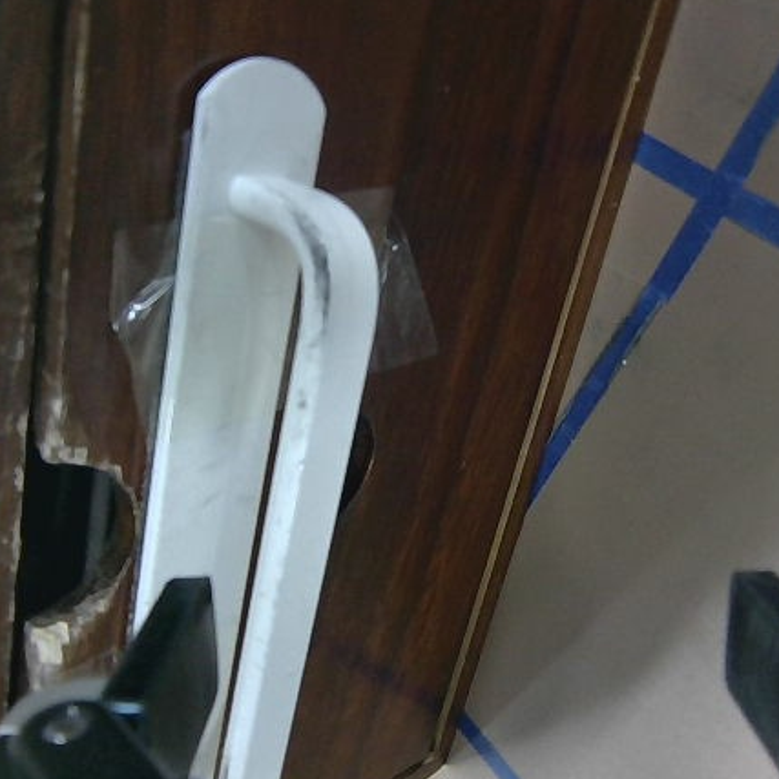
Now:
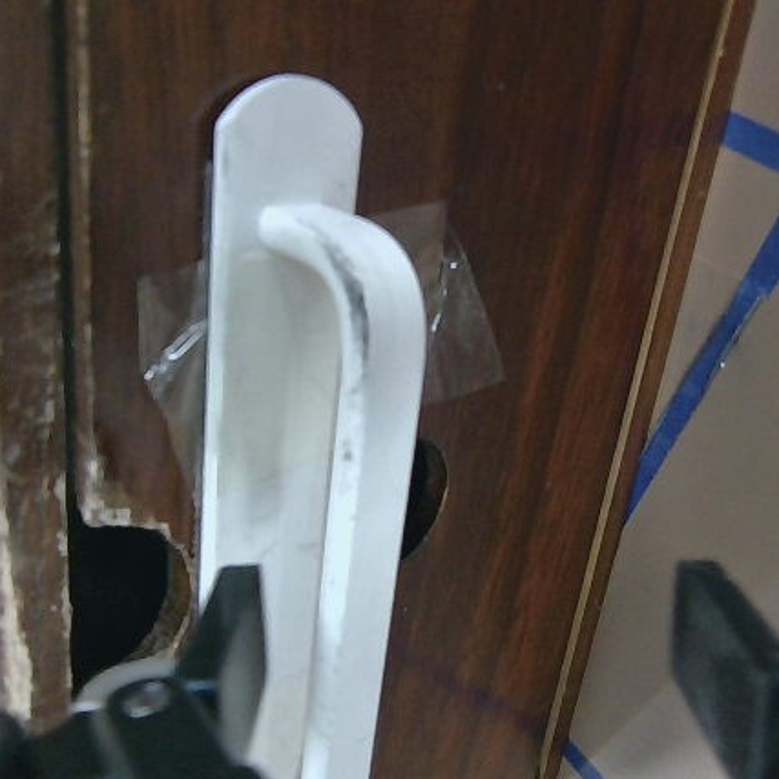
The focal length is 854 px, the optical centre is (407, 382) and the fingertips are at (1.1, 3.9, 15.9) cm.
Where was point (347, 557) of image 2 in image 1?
[294, 498]
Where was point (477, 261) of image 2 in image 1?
[416, 246]
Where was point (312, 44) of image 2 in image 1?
[286, 33]
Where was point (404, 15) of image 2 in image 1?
[367, 16]
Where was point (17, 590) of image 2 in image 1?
out of view
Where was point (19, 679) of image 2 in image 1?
out of view
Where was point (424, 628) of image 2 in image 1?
[343, 587]
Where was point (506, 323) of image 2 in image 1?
[436, 307]
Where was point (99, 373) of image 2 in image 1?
[71, 316]
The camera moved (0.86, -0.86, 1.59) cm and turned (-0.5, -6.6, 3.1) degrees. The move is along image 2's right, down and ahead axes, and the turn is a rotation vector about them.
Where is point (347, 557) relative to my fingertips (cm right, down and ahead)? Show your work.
In image 1: (294, 498)
Lens distortion: small
With the camera's turn undone = (294, 498) rotated by (0.5, 6.6, -3.1) degrees = (399, 493)
Disparity in y = 493 - 557 = -64 px
Pixels from centre = 493 - 382 = 111 px
Depth = (focal length · move down - pixels from centre · move ahead) / disparity = (854 · (-0.86) - 111 · 1.59) / (-64) = (-734.44 - 176.49) / (-64) = -910.93 / (-64) = 14.2 cm
Right of the camera = (x - centre x) · depth / focal length = (347 - 407) · 14.2 / 854 = -1.0 cm
Down from the camera = (y - centre y) · depth / focal length = (557 - 382) · 14.2 / 854 = 2.9 cm
Offset = (right, down, depth) - fingertips = (-1.0, 2.9, 14.2) - (1.1, 3.9, 15.9) = (-2.1, -1.0, -1.7) cm
If I closed now, would that point be between the fingertips? maybe
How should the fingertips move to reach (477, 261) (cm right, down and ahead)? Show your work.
In image 1: (416, 246)
Lens distortion: small
With the camera's turn undone = (416, 246) rotated by (0.5, 6.6, -3.1) degrees = (507, 234)
Disparity in x = 507 - 477 = 30 px
Pixels from centre = 507 - 407 = 100 px
Depth = (focal length · move right - pixels from centre · move ahead) / disparity = (854 · 0.86 - 100 · 1.59) / 30 = (734.44 - 159) / 30 = 575.44 / 30 = 19.2 cm
Right of the camera = (x - centre x) · depth / focal length = (477 - 407) · 19.2 / 854 = 1.6 cm
Down from the camera = (y - centre y) · depth / focal length = (261 - 382) · 19.2 / 854 = -2.7 cm
Offset = (right, down, depth) - fingertips = (1.6, -2.7, 19.2) - (1.1, 3.9, 15.9) = (0.5, -6.6, 3.3) cm
If I closed now, would that point be between the fingertips? no
